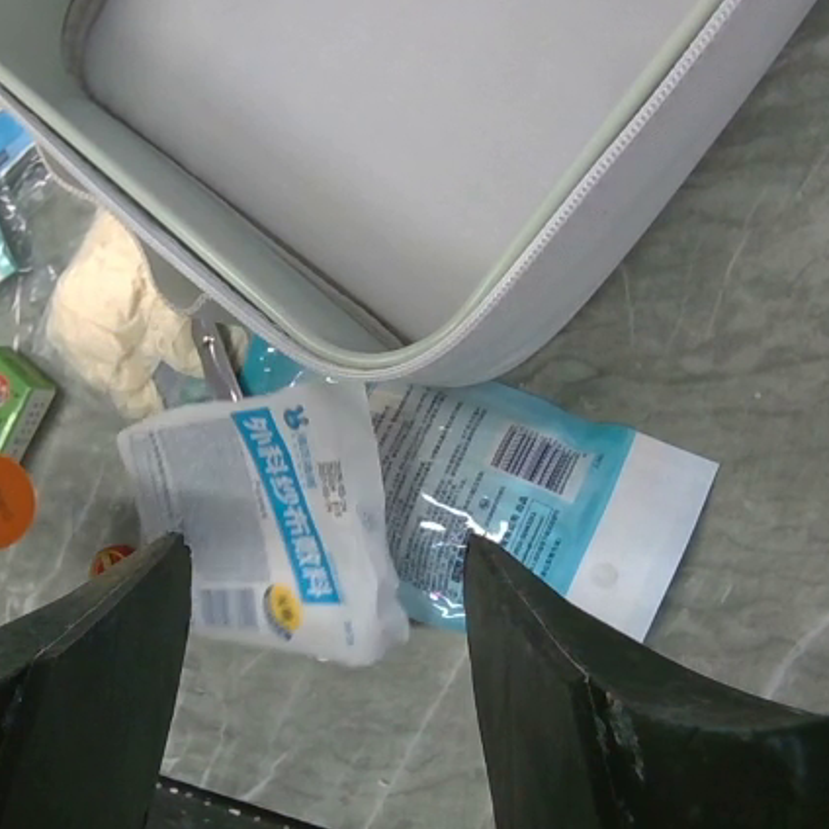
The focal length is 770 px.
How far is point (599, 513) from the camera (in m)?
0.249
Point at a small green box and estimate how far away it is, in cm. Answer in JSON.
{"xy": [6, 399], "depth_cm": 34.2}
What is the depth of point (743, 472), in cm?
24.4
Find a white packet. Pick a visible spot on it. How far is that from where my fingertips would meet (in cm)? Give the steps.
Where the fingertips would meet: at (326, 549), depth ~ 14.9 cm
White packet: at (266, 481), depth ~ 27.4 cm
Forward = object depth - fingertip depth = 27.4 - 14.9 = 12.5 cm
Right of the fingertips ~ -2.6 cm
Down from the fingertips ~ -0.8 cm
Straight-line distance = sqrt(forward**2 + right**2 + down**2) = sqrt(12.5**2 + (-2.6)**2 + (-0.8)**2) = 12.8 cm
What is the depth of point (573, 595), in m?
0.251
